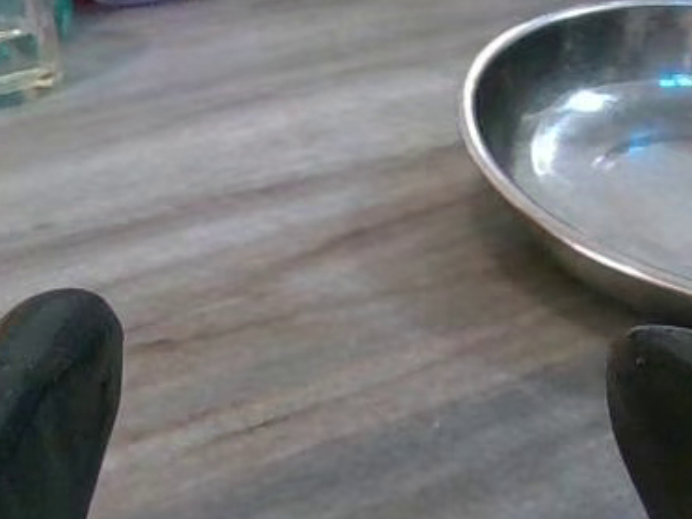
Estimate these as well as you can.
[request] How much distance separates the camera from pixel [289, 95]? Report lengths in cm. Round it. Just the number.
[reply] 33
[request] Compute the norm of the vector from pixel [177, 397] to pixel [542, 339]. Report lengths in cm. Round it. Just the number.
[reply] 9
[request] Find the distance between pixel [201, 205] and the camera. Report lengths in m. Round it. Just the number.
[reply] 0.25
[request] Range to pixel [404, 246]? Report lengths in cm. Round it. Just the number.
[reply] 22
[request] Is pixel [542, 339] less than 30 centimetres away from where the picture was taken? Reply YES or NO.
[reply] YES
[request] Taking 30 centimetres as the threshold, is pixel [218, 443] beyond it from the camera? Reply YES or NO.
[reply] NO
